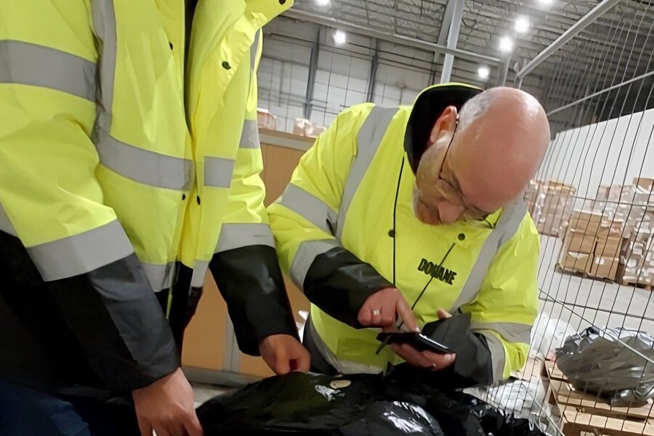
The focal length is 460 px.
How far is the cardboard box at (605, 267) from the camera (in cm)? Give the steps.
Endpoints: (589, 268), (617, 268)
Real size: about 23.3 cm
Apparent size = 617 - 589 = 28 px
Depth = focal length * real size / apparent size = 460 * 23.3 / 28 = 382.8 cm
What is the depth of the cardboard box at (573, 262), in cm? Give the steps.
Endpoints: (558, 260), (590, 264)
Real size: about 28.2 cm
Apparent size = sqrt((590 - 558)^2 + (264 - 260)^2) = 32 px
Depth = focal length * real size / apparent size = 460 * 28.2 / 32 = 405.4 cm
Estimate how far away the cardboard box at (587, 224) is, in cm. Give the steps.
Endpoints: (571, 213), (606, 221)
Real size: about 24.5 cm
Apparent size = sqrt((606 - 571)^2 + (221 - 213)^2) = 36 px
Depth = focal length * real size / apparent size = 460 * 24.5 / 36 = 313.1 cm
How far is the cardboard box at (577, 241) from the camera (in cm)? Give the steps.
Endpoints: (563, 238), (595, 245)
Real size: about 24.2 cm
Apparent size = sqrt((595 - 563)^2 + (245 - 238)^2) = 33 px
Depth = focal length * real size / apparent size = 460 * 24.2 / 33 = 337.3 cm
